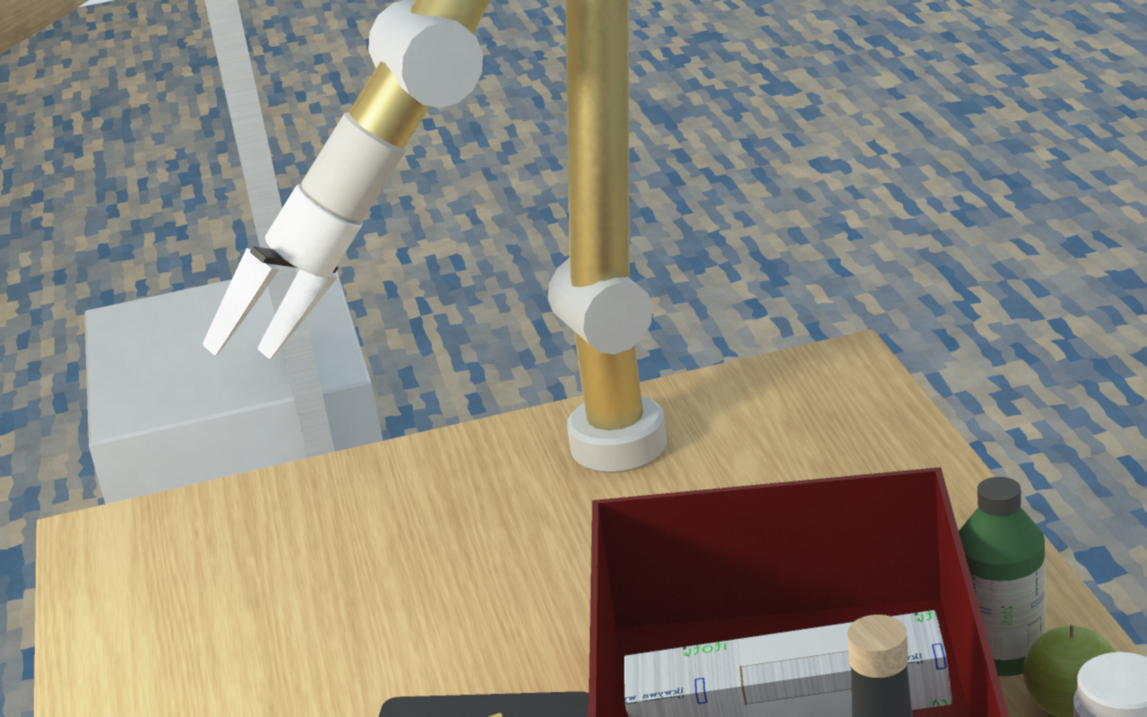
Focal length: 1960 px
Under 2 m from the camera, the box located at (776, 674)? (Y/N)
Answer: Y
So which is further, the bottle located at (1006, 572) or the spot at pixel (1000, 263)? Tell me briefly.
Answer: The farther one is the spot at pixel (1000, 263).
Which has the larger depth value, the spot at pixel (1120, 674) or the spot at pixel (698, 325)? Tell me briefly.
Answer: The spot at pixel (698, 325), by depth.
Along the viewing direction, how far away is the spot at pixel (777, 523)? No need to be exact. Tell me briefly.
Answer: It's 1.5 m away.
